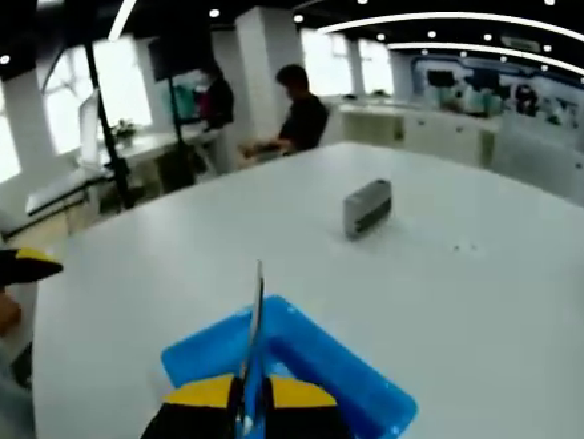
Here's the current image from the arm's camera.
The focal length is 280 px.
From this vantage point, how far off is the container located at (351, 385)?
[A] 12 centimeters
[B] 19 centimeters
[B] 19 centimeters
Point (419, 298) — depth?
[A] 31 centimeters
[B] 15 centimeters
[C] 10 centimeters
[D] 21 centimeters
[A] 31 centimeters
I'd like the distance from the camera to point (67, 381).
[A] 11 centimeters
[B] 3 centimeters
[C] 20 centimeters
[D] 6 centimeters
[C] 20 centimeters
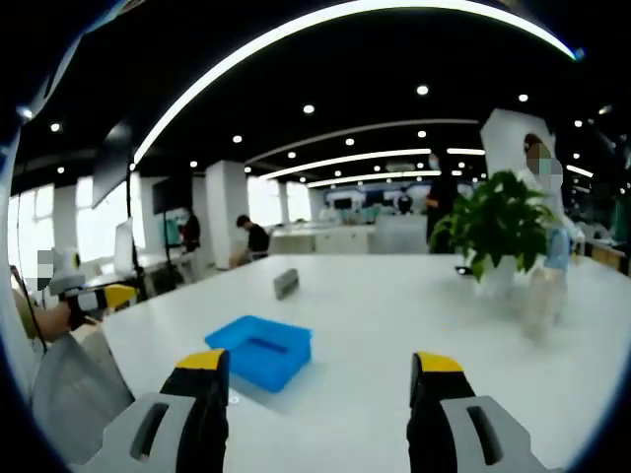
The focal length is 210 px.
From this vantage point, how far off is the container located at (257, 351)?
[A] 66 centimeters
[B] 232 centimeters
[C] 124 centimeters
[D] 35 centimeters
[D] 35 centimeters
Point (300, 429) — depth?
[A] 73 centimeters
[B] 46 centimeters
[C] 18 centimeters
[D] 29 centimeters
[C] 18 centimeters
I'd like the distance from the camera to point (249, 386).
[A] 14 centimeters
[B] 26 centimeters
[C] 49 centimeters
[B] 26 centimeters
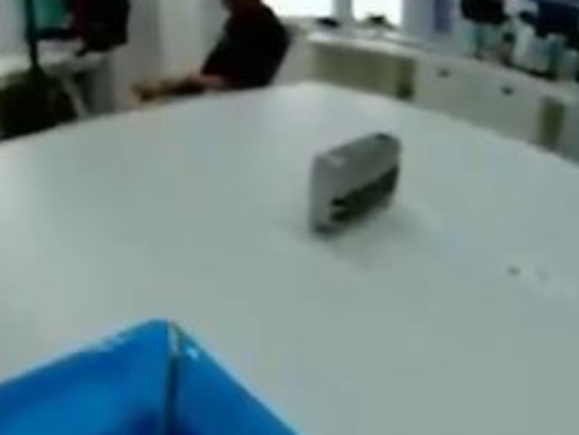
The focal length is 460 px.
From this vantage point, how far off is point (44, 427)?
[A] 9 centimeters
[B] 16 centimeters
[B] 16 centimeters
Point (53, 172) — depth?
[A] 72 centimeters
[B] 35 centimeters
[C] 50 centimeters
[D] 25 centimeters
[C] 50 centimeters
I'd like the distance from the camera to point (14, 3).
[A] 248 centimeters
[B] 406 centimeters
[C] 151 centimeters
[C] 151 centimeters
